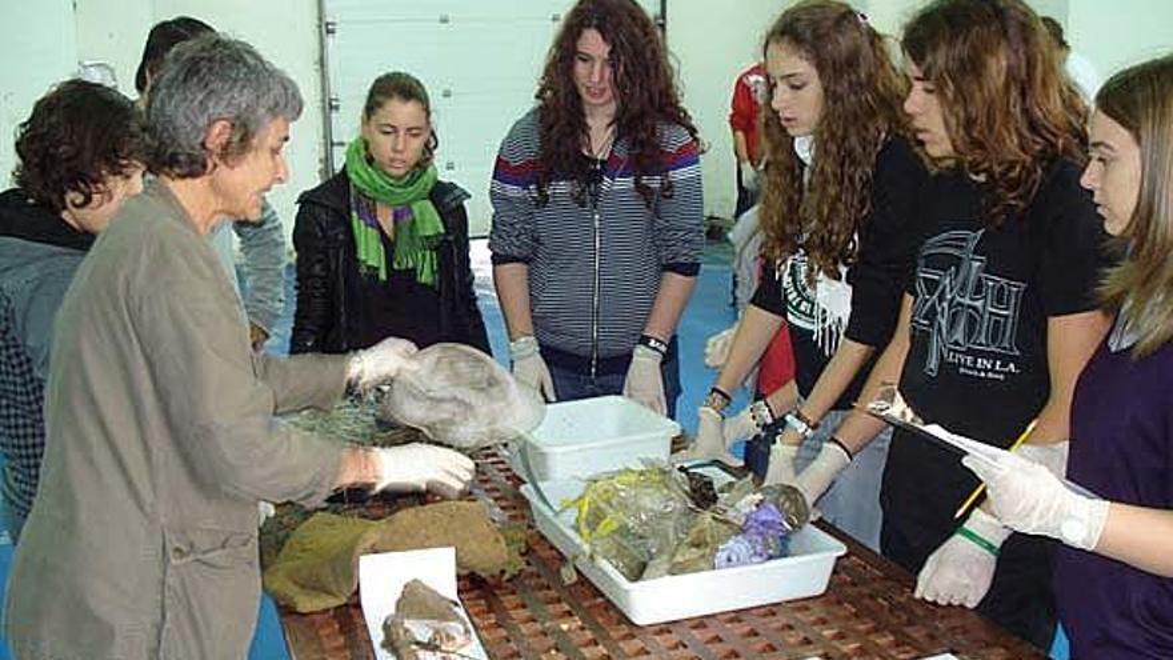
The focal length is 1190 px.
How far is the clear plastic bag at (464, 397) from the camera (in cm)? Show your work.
Endpoints: (401, 368), (529, 432)
Actual size ≈ 19.7 cm
Apparent size = √((529 − 401)² + (432 − 368)²) = 143 px
Distance = focal length × actual size / apparent size = 1190 × 19.7 / 143 = 163.9 cm
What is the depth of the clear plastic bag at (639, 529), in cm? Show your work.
Endpoints: (569, 506), (693, 506)
Actual size ≈ 15.6 cm
Apparent size = 693 − 569 = 124 px
Distance = focal length × actual size / apparent size = 1190 × 15.6 / 124 = 149.7 cm
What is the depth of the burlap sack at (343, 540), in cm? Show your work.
Endpoints: (263, 584), (524, 533)
Actual size ≈ 33.1 cm
Apparent size = √((524 − 263)² + (584 − 533)²) = 266 px
Distance = focal length × actual size / apparent size = 1190 × 33.1 / 266 = 148.1 cm
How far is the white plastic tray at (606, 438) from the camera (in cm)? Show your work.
Endpoints: (513, 448), (680, 427)
Actual size ≈ 26.3 cm
Apparent size = √((680 − 513)² + (448 − 427)²) = 168 px
Distance = focal length × actual size / apparent size = 1190 × 26.3 / 168 = 186.3 cm
